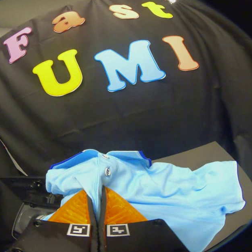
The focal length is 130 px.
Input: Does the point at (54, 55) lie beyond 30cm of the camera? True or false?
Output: true
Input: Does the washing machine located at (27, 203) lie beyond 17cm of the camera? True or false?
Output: true
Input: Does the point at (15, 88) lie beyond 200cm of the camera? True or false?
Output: false
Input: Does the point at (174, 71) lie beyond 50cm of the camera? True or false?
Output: true
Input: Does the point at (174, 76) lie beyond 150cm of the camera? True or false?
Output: false
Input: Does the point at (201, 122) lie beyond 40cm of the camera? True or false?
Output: true
